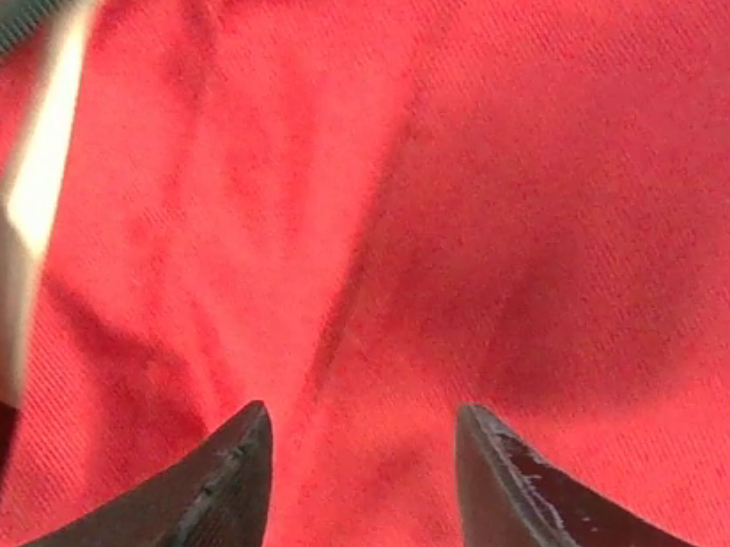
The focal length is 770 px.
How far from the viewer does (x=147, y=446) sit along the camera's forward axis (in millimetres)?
183

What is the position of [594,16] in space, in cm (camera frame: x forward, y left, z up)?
(15.2, -4.5, 5.0)

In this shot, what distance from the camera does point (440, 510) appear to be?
0.176m

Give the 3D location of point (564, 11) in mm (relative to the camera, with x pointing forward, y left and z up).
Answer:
(153, -39, 51)

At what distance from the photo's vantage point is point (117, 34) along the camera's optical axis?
164mm

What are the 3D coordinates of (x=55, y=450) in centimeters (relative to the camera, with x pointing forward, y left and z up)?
(17.9, 7.3, -4.2)

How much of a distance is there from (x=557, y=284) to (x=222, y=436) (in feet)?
0.258

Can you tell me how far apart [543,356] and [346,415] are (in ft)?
0.153

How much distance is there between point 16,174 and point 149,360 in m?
0.052

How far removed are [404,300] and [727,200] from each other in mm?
69

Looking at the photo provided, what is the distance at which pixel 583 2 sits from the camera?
152 mm

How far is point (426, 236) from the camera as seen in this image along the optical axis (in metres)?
0.166

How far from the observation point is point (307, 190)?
170 millimetres

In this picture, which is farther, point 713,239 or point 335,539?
point 335,539

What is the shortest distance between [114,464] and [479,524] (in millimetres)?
96

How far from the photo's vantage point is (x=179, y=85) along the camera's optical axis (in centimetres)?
16.7

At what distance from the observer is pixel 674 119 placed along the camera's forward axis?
0.152m

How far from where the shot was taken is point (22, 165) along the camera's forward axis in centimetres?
17.6

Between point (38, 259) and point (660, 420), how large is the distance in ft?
0.477
